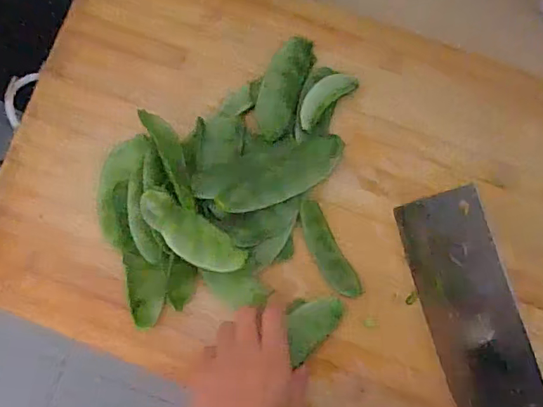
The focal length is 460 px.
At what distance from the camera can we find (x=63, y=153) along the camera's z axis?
1.379 feet

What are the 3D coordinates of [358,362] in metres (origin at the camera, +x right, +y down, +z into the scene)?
(0.073, 0.133, 0.390)

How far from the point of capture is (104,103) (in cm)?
42.3

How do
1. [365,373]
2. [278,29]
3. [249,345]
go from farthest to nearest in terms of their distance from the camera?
[278,29]
[365,373]
[249,345]

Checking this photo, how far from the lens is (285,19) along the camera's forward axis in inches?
16.86

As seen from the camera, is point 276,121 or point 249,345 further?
point 276,121

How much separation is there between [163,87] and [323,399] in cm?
30.7

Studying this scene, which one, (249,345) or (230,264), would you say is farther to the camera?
(230,264)

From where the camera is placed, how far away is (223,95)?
1.382ft

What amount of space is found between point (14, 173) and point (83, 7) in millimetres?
162

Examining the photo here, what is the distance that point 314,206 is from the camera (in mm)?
402

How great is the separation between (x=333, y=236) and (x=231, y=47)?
197mm

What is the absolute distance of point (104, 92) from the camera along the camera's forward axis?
422 mm

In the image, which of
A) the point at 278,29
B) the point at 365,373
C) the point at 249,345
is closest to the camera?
the point at 249,345

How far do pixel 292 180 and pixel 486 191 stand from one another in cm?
16.9

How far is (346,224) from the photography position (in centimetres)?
40.4

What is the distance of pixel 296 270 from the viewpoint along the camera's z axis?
0.40 meters

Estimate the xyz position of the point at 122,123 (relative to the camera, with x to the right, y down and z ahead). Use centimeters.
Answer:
(-13.6, -7.2, 42.3)

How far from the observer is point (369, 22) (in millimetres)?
433

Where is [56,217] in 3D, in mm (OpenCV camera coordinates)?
(-194, 12, 418)

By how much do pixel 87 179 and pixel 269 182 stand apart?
168 mm

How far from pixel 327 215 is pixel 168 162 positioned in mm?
143
